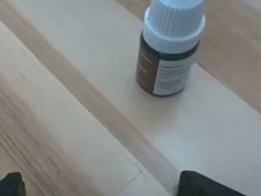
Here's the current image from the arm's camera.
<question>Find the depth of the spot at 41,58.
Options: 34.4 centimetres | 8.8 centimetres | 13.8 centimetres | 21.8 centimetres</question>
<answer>13.8 centimetres</answer>
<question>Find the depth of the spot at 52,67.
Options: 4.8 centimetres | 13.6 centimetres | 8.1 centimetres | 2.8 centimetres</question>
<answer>13.6 centimetres</answer>
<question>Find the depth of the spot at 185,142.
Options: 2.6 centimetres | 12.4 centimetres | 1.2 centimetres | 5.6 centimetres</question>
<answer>12.4 centimetres</answer>
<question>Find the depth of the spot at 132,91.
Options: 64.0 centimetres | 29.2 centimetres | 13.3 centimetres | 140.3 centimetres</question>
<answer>13.3 centimetres</answer>
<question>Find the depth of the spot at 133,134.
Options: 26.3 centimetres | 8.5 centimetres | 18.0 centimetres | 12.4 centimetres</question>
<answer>12.4 centimetres</answer>
